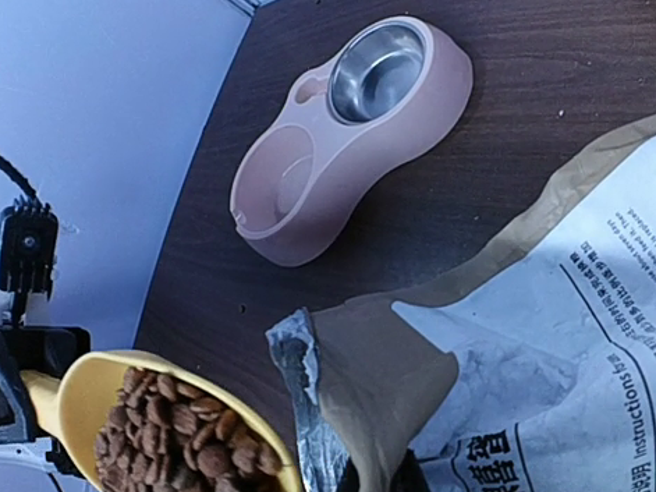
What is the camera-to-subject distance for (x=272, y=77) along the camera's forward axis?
66.2 centimetres

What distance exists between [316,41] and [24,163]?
477mm

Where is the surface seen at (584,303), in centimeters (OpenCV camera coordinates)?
(7.6, 1.8, 12.6)

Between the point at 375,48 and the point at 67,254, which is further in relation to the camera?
the point at 67,254

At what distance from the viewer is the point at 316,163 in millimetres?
445

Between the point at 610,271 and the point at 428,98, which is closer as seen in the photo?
the point at 610,271

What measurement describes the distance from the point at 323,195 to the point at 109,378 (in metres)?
0.314

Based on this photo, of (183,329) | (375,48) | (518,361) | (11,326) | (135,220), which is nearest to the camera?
(518,361)

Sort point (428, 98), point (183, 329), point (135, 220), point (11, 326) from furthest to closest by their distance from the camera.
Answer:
point (135, 220)
point (183, 329)
point (428, 98)
point (11, 326)

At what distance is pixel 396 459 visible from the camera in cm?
8.3

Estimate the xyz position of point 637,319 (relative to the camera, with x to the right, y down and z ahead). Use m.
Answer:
(0.086, 0.022, 0.112)

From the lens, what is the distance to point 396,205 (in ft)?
1.416

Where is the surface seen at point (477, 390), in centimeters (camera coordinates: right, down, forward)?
(3.5, 3.5, 10.5)

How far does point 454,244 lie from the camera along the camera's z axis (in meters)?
0.376

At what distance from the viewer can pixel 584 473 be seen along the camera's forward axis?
3.49 inches

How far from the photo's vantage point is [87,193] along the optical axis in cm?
69.2

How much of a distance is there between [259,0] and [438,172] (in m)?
0.629

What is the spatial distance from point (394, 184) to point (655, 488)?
0.375 m

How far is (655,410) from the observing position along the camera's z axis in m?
0.088

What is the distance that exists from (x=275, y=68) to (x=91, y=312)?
0.488 metres

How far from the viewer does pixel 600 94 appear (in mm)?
318

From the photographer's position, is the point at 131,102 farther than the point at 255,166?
Yes

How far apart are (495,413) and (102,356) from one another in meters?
0.125
